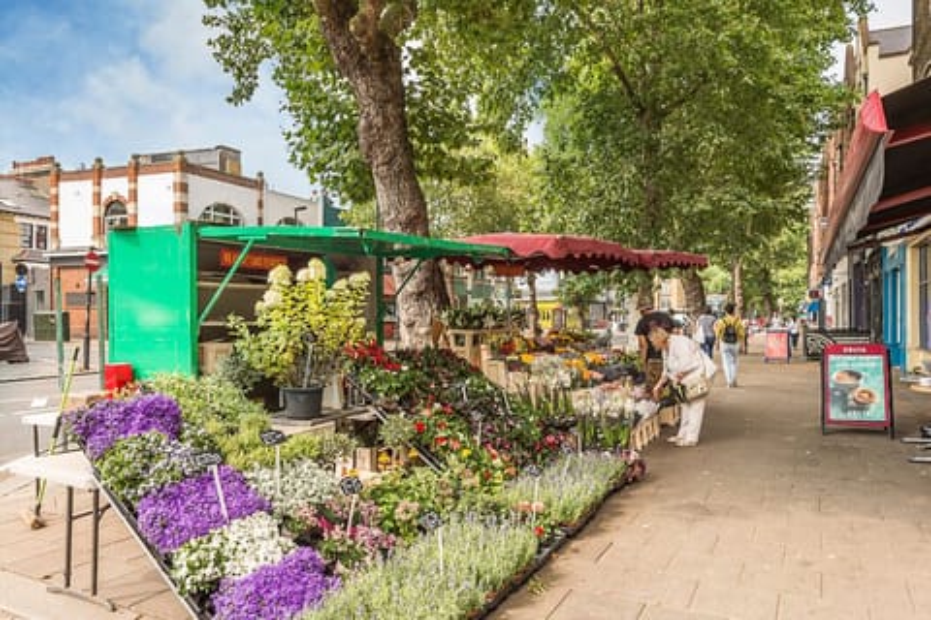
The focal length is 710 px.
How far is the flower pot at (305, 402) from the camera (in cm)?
560.5
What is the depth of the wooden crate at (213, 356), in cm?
623.8
